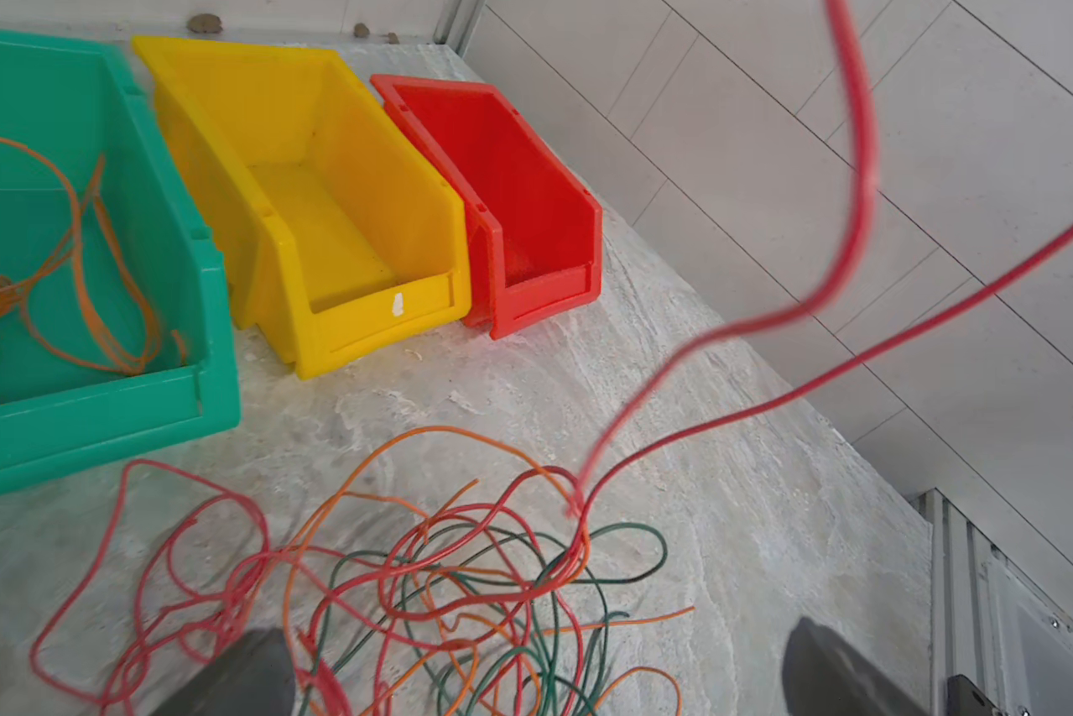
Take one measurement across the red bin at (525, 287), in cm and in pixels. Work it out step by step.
Actual size ≈ 18.1 cm
Opposite edges: (462, 82), (552, 316)
Size in the image = sqrt((552 - 462)^2 + (316 - 82)^2) = 251 px
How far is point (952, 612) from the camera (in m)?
0.452
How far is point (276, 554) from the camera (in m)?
0.243
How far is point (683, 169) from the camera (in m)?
0.602
